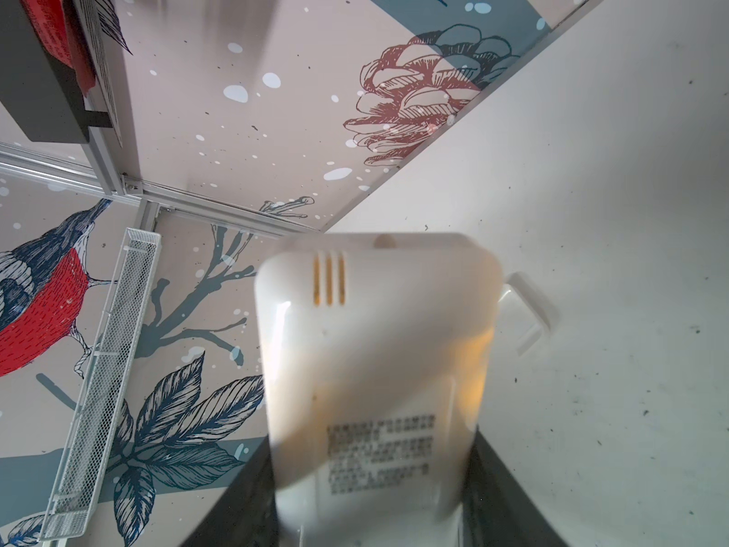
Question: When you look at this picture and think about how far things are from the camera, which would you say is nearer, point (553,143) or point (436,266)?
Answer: point (436,266)

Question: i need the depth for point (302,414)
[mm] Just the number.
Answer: 67

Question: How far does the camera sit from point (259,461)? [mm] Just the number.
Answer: 79

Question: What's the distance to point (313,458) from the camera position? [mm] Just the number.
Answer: 71

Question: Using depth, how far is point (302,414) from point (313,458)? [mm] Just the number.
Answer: 12

